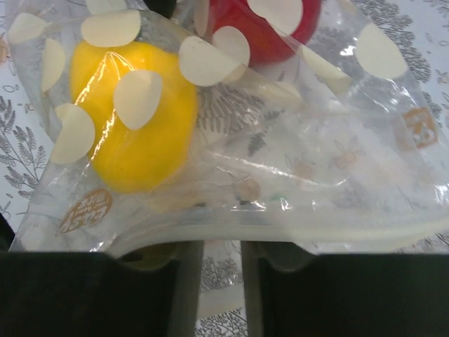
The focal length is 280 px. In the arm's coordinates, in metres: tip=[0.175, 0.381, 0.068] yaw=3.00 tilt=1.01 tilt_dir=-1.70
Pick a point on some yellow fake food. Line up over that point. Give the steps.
Yellow fake food: pixel (133, 161)
Where the gripper would land: (223, 207)
Gap right in the picture ~ -0.042 m
Gap up in the picture ~ 0.021 m
Picture right, in the arm's axes = (cos(yaw), sin(yaw)) = (cos(3.00), sin(3.00)) = (-0.990, 0.141)
Picture up, in the arm's axes = (-sin(yaw), cos(yaw)) = (-0.141, -0.990)
Move = gap right * picture right + gap up * picture up = -0.042 * (-0.990, 0.141) + 0.021 * (-0.141, -0.990) = (0.039, -0.027) m
Goal = tip + move = (0.175, 0.381) + (0.039, -0.027) = (0.214, 0.354) m
Distance to move = sqrt(0.039**2 + (-0.027)**2) = 0.047 m
Lined up already (within 0.02 m)? 0.047 >= 0.02, so no
